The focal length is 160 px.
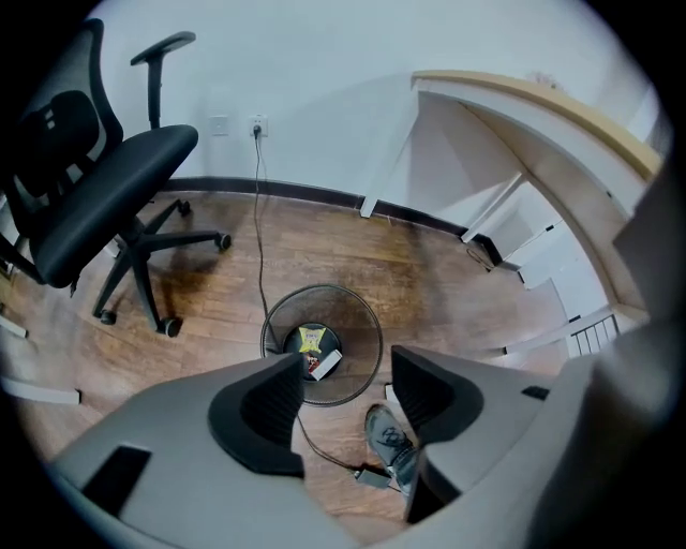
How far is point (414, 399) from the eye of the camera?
0.211ft

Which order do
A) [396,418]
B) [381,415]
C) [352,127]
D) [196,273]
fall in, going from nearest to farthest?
[381,415] < [396,418] < [196,273] < [352,127]

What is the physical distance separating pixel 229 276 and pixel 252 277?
0.295 feet

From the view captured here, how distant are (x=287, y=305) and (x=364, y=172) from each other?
0.731 meters

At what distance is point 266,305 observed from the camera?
1.750ft

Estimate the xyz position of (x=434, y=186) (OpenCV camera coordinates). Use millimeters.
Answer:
(536, -506, 809)

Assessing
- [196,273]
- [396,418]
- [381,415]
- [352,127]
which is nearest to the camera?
[381,415]

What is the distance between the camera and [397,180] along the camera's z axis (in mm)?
791

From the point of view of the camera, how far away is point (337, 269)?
2.261ft

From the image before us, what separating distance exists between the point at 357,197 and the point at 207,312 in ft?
2.958

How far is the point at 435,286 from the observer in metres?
0.802

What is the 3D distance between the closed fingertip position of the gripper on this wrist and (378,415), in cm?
49.2

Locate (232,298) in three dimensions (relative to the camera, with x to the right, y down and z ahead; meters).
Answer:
(-0.396, 0.095, 0.505)

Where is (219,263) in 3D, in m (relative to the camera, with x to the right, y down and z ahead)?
(-0.495, -0.035, 0.552)

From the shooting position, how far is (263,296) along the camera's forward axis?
545 mm

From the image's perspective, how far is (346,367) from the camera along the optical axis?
19.79 inches

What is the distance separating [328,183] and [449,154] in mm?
664

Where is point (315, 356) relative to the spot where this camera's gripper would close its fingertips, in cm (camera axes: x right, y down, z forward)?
(-9.6, 21.7, 36.6)

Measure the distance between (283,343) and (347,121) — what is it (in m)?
0.898

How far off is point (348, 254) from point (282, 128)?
25.60 inches

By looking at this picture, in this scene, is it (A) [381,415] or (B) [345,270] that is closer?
(A) [381,415]

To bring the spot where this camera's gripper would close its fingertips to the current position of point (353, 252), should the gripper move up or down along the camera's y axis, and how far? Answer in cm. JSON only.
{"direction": "up", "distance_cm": 14.6}

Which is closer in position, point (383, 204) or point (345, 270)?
point (345, 270)

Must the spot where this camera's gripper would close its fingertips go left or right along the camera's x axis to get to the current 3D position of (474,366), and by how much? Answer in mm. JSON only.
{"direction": "right", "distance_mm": 48}

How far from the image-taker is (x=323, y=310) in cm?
58.3

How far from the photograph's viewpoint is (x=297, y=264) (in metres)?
0.650

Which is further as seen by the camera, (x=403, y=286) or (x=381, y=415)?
(x=403, y=286)
